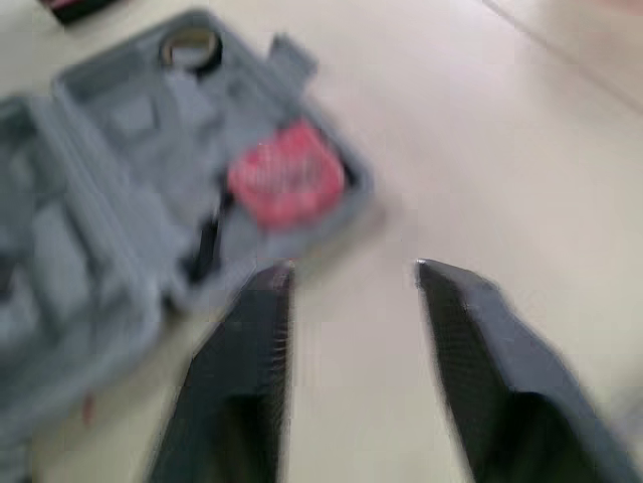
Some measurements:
Query: Who's farther from the camera here, the spot at pixel <180, 333> or the spot at pixel <74, 31>?
Result: spot at pixel <74, 31>
Query: Say which is nearer to the lens: the spot at pixel <232, 200> or the spot at pixel <278, 309>.
Result: spot at pixel <278, 309>
Query: Find the distance between the spot at pixel <193, 247> and the spot at pixel <13, 307>. In centimeters, please. Round it.
Result: 9
